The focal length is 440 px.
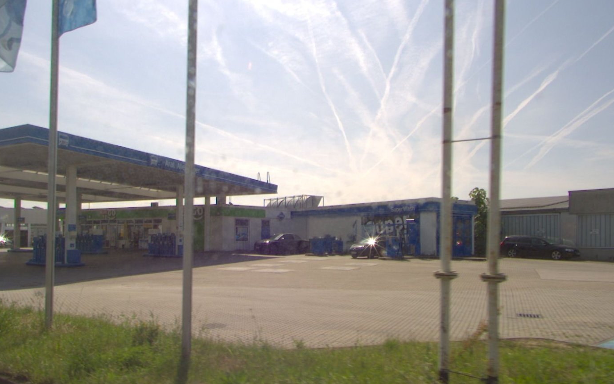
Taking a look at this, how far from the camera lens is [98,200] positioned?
41.2m

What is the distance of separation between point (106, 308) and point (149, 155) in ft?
46.7

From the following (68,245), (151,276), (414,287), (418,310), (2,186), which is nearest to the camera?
(418,310)

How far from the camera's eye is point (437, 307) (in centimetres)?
1133

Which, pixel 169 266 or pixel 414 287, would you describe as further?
pixel 169 266

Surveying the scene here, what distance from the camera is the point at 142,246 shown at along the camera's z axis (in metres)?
38.3

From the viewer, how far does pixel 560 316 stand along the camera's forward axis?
34.7 feet

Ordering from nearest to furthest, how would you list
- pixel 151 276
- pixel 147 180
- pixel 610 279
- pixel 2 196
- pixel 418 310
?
pixel 418 310
pixel 151 276
pixel 610 279
pixel 147 180
pixel 2 196

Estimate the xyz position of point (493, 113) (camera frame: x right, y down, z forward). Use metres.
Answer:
(1.38, -0.56, 3.48)

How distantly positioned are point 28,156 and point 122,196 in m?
18.8

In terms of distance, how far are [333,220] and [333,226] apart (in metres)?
0.48

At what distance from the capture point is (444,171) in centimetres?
369

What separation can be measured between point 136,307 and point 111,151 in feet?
41.1

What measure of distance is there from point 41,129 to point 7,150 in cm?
297

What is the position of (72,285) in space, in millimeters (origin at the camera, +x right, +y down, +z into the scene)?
(-7842, 2990, 13778)

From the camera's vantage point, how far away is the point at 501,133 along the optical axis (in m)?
3.53

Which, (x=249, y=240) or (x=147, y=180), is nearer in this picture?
(x=147, y=180)

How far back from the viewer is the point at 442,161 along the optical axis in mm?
3521

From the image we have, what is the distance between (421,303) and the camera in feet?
38.9

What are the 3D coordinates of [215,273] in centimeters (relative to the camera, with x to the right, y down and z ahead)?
(-388, 331, 1801)

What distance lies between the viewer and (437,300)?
12458mm

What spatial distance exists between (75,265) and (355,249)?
17.1 metres

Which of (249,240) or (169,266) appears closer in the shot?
(169,266)
